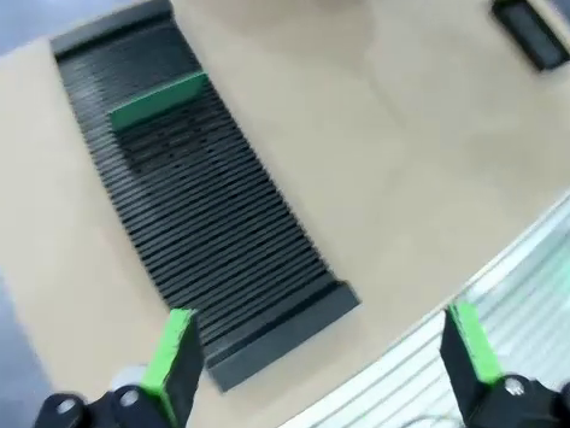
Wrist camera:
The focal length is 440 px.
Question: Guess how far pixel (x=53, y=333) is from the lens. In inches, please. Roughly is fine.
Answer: 17

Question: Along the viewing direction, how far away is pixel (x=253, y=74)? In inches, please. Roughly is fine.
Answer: 23

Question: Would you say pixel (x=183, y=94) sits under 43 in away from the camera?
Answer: Yes.

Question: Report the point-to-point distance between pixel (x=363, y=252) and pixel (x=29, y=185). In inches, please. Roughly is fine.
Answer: 17

